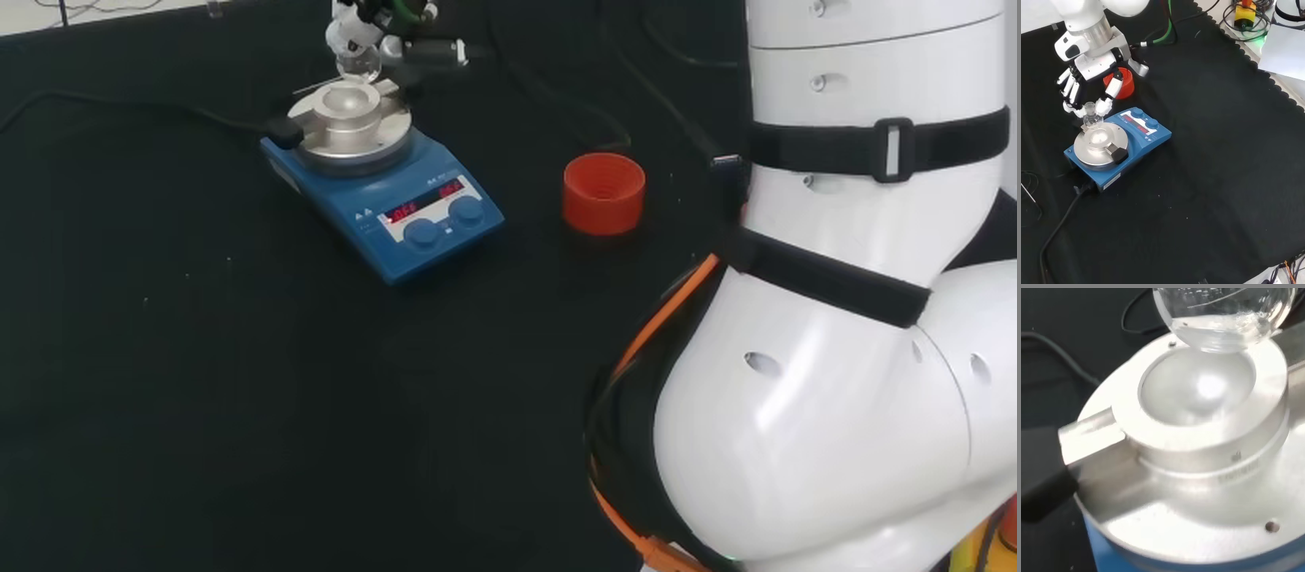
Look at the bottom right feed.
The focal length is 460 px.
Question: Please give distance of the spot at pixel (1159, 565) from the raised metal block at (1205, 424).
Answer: 0.062 m

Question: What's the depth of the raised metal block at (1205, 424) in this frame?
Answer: 0.182 m

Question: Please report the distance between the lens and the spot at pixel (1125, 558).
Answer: 0.207 m

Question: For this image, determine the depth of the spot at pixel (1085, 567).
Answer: 0.287 m

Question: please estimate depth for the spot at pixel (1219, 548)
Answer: 0.175 m

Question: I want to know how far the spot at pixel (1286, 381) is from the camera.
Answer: 0.185 m

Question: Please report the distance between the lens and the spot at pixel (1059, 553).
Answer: 0.298 m

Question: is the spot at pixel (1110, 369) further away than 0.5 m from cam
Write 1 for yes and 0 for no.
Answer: 0

